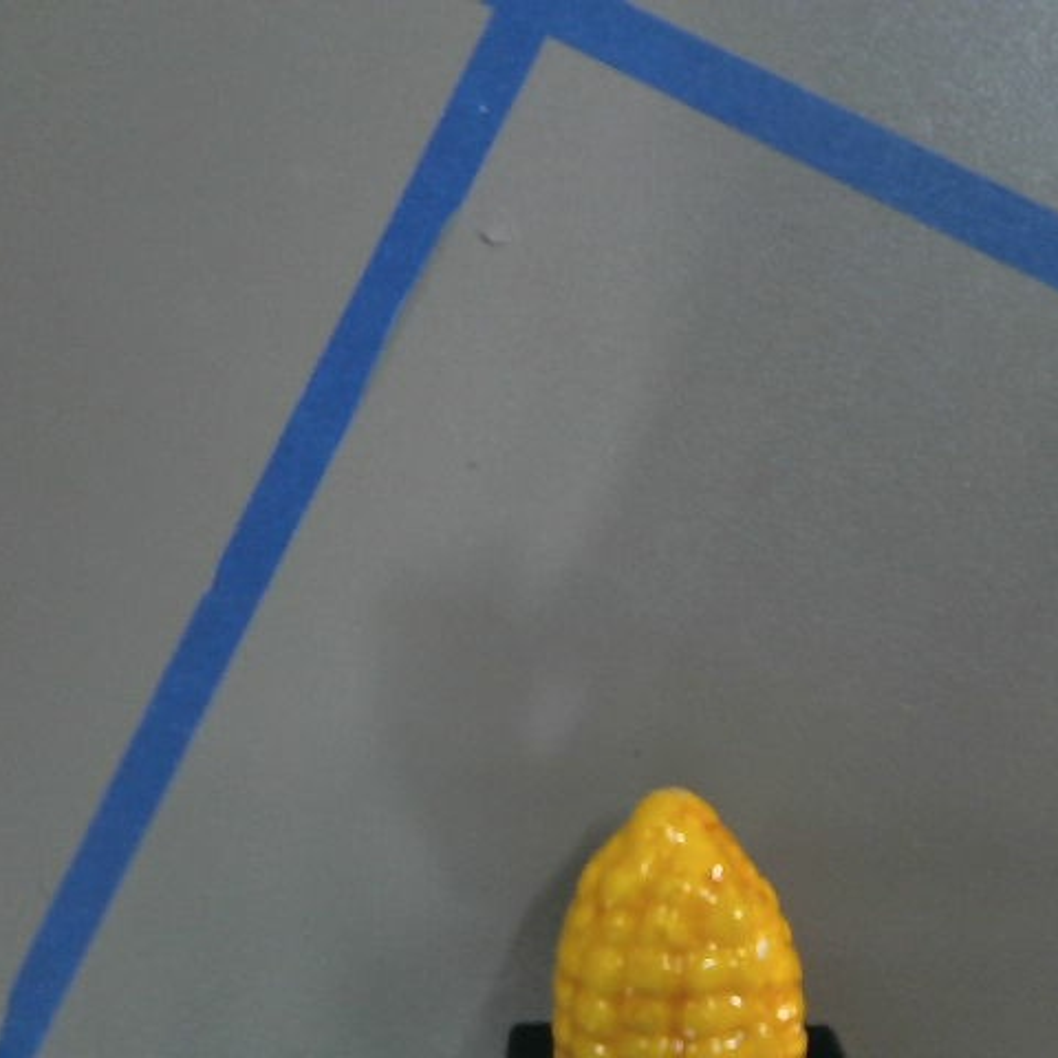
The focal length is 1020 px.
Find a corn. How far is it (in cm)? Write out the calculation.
Location: (677, 959)
Edges: (565, 923), (785, 923)
Size in pixels = 785 - 565 = 220 px
Real size: about 3.2 cm
Depth = focal length * real size / size in pixels = 1020 * 3.2 / 220 = 14.8 cm
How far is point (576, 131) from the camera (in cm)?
16.7
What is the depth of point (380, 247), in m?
0.17
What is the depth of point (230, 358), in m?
0.18
